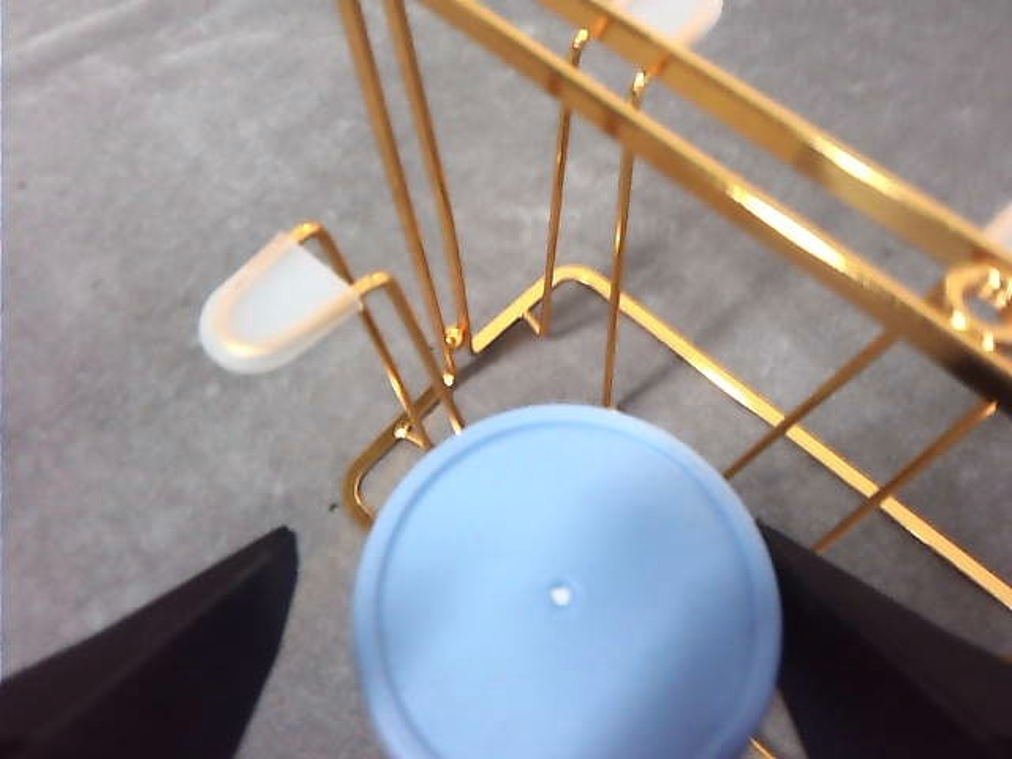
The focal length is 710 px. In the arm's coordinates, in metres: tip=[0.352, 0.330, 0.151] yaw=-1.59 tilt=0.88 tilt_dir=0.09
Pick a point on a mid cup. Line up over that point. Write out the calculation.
Mid cup: at (566, 585)
Where the gripper would land: (524, 548)
Gap right in the image ≈ 0.009 m
Gap up in the image ≈ -0.013 m
Image right, in the arm's axes = (cos(yaw), sin(yaw)) = (cos(-1.59), sin(-1.59)) = (-0.019, -1.000)
Image up, in the arm's axes = (-sin(yaw), cos(yaw)) = (1.000, -0.019)
Move = gap right * image right + gap up * image up = 0.009 * (-0.019, -1.000) + (-0.013) * (1.000, -0.019) = (-0.013, -0.009) m
Target = tip + move = (0.352, 0.330) + (-0.013, -0.009) = (0.339, 0.321) m
Length of the move = sqrt((-0.013)^2 + (-0.009)^2) = 0.016 m
Already lined up (within 0.02 m)? 0.016 < 0.02, so yes
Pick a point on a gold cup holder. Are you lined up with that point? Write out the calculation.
Gold cup holder: at (750, 198)
Where the gripper would land: (524, 548)
Gap right in the image ≈ 0.033 m
Gap up in the image ≈ 0.028 m
Image right, in the arm's axes = (cos(yaw), sin(yaw)) = (cos(-1.59), sin(-1.59)) = (-0.019, -1.000)
Image up, in the arm's axes = (-sin(yaw), cos(yaw)) = (1.000, -0.019)
Move = gap right * image right + gap up * image up = 0.033 * (-0.019, -1.000) + 0.028 * (1.000, -0.019) = (0.027, -0.034) m
Target = tip + move = (0.352, 0.330) + (0.027, -0.034) = (0.379, 0.296) m
Length of the move = sqrt(0.027^2 + (-0.034)^2) = 0.043 m
Lined up (within 0.02 m)? 0.043 >= 0.02, so no
